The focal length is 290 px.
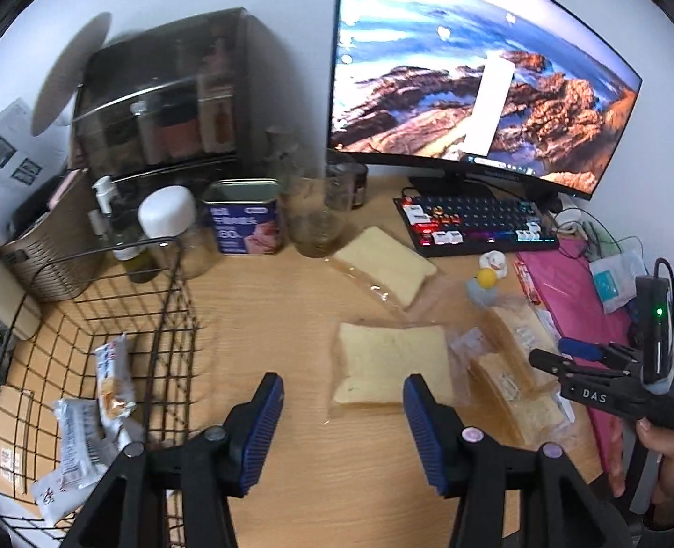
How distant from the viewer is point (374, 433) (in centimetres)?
23.0

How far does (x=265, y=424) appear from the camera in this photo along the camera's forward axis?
88mm

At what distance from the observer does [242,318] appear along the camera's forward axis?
12.03 inches

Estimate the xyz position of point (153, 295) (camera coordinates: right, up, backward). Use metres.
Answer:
(-0.239, -0.024, -0.318)

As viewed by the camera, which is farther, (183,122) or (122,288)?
(122,288)

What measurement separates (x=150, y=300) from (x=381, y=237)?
1.044 ft

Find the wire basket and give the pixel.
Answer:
(177, 280)

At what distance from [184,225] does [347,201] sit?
7.49 inches

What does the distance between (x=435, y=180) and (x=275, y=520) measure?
60.3 centimetres

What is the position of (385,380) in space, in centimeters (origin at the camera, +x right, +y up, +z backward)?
(4.3, -9.5, -24.3)

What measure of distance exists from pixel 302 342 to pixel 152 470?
0.235 metres

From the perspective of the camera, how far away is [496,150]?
1.155ft

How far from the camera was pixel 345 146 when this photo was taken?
13.51 inches

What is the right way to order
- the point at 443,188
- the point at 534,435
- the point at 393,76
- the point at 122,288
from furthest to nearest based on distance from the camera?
the point at 443,188
the point at 122,288
the point at 393,76
the point at 534,435

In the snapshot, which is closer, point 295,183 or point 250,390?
point 250,390

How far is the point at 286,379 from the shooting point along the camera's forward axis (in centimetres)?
26.2

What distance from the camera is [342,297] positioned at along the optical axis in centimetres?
33.3

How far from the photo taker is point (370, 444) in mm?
223
